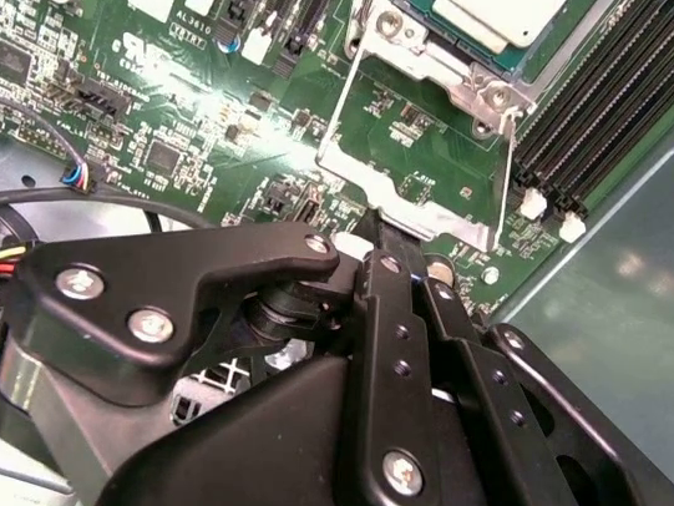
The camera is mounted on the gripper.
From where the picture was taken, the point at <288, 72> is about 16 cm away.
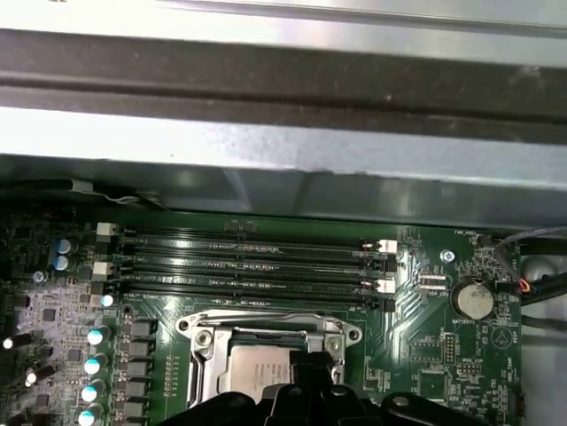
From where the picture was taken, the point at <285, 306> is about 19 cm away.
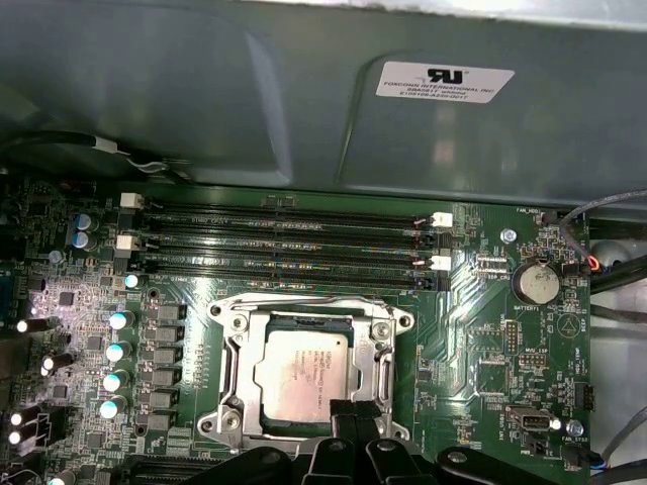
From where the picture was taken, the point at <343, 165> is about 17 cm away.
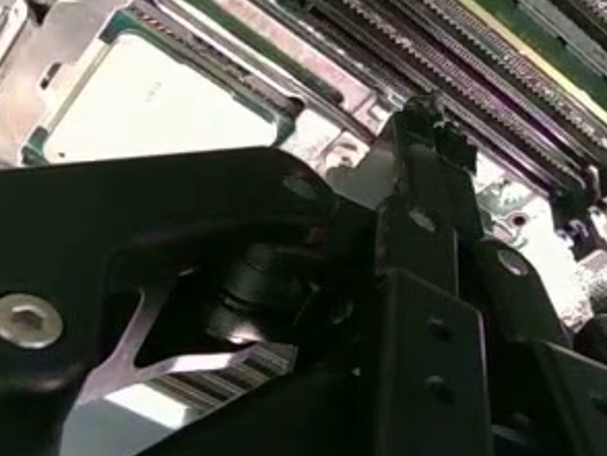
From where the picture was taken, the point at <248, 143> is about 18 cm away.
